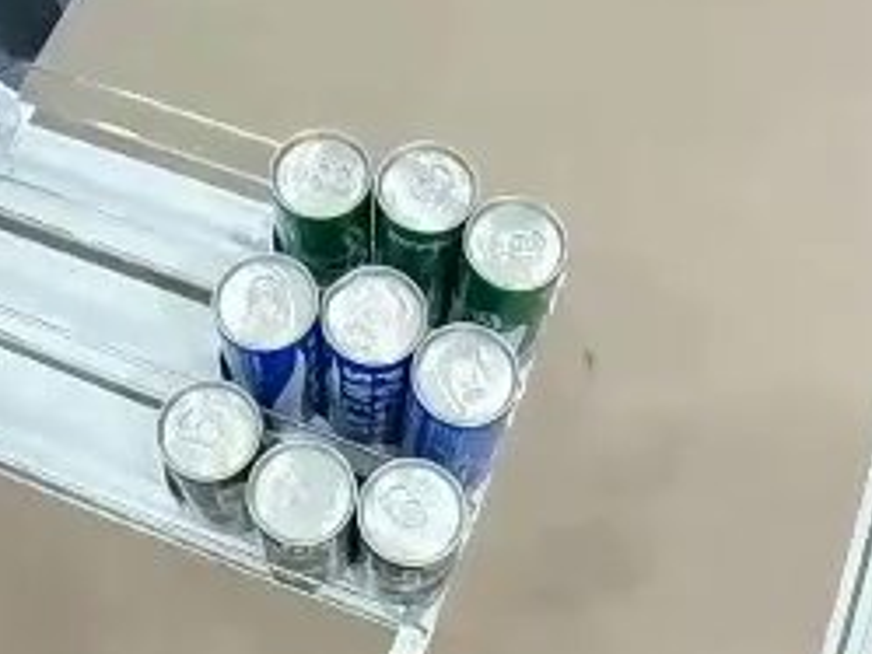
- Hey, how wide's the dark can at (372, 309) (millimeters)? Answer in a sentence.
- The span of the dark can at (372, 309) from edge to edge is 42 millimeters.
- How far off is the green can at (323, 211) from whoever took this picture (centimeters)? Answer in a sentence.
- The depth of the green can at (323, 211) is 62.2 centimeters.
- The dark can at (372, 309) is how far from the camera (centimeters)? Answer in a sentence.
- The z-distance from the camera to the dark can at (372, 309) is 60.1 centimeters.
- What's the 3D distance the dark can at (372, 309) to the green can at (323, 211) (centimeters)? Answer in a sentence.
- In the real scene, the dark can at (372, 309) and the green can at (323, 211) are separated by 5.8 centimeters, point to point.
